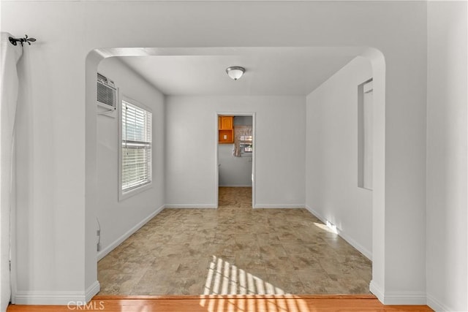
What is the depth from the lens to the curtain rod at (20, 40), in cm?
208.8
